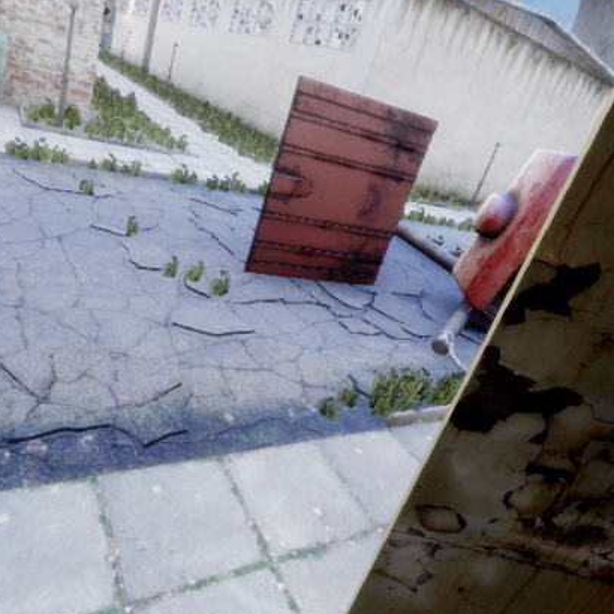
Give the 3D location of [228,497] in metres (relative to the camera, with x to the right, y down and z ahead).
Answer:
(-0.62, 1.46, 3.79)

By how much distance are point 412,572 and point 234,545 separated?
7.60 ft

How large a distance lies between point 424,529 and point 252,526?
256 cm

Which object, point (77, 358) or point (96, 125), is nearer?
point (77, 358)

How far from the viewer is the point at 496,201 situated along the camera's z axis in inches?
333

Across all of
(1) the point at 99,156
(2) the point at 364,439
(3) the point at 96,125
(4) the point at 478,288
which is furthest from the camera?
(3) the point at 96,125

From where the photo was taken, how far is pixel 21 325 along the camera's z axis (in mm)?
4783

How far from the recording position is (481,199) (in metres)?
25.8

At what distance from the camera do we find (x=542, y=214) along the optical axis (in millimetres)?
7643

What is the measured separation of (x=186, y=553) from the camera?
10.8 feet

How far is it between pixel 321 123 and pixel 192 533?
18.6 ft

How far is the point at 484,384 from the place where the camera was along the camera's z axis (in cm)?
120

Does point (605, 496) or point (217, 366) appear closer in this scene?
point (605, 496)

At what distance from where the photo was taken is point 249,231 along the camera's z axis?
9831 mm

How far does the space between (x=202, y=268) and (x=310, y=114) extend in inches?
108

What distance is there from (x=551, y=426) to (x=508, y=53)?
2502 centimetres

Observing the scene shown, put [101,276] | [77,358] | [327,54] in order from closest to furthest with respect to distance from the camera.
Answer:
[77,358] < [101,276] < [327,54]

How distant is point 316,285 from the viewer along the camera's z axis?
27.2ft

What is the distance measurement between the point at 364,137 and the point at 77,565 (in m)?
6.57

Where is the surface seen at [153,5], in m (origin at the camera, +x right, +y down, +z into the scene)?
(-14.50, -28.50, 42.44)

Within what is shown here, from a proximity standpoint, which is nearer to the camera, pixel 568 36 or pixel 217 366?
pixel 217 366

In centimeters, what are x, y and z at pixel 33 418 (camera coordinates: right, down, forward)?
(-219, 88, 377)

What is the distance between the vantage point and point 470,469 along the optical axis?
1.31 meters
